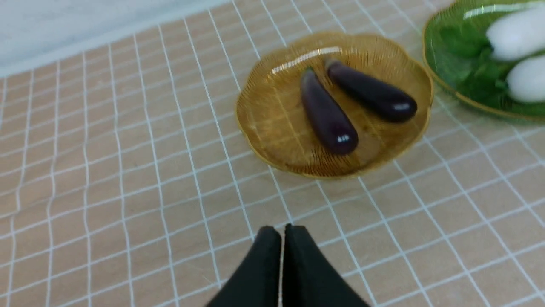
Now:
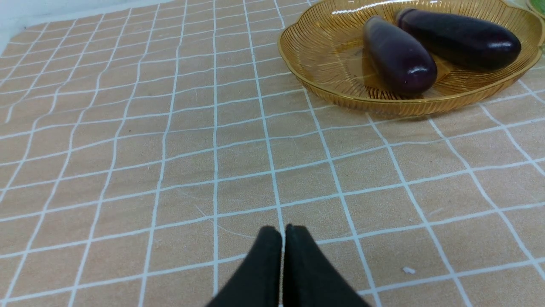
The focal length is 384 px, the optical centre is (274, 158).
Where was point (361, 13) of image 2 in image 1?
[297, 65]
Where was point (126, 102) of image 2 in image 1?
[117, 176]
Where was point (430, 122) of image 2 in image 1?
[357, 177]
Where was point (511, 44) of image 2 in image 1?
[409, 106]
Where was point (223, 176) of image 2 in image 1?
[217, 245]
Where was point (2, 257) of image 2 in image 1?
out of view
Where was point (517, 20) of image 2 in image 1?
[414, 72]
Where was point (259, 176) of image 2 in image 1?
[243, 241]
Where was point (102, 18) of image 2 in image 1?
[58, 68]
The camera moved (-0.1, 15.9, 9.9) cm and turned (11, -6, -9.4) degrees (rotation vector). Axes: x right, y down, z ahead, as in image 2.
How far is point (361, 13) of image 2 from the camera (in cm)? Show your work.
In image 1: (297, 65)
Lens distortion: small
With the camera's turn undone = (297, 65) rotated by (-11, 6, 9.4) degrees = (345, 148)
Parallax in y = 148 - 13 = 135 px
Pixels from centre = 148 - 158 = -10 px
Depth = (focal length * move down - pixels from centre * move ahead) / parallax = (384 * 15.9 - (-10) * 9.9) / 135 = (6105.6 - (-99)) / 135 = 6204.6 / 135 = 46.0 cm
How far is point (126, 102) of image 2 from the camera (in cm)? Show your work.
In image 1: (117, 176)
Lens distortion: small
With the camera's turn undone = (117, 176) rotated by (-11, 6, 9.4) degrees = (153, 227)
Parallax in y = 227 - 102 = 125 px
Pixels from centre = 227 - 158 = 69 px
Depth = (focal length * move down - pixels from centre * move ahead) / parallax = (384 * 15.9 - 69 * 9.9) / 125 = (6105.6 - 683.1) / 125 = 5422.5 / 125 = 43.4 cm
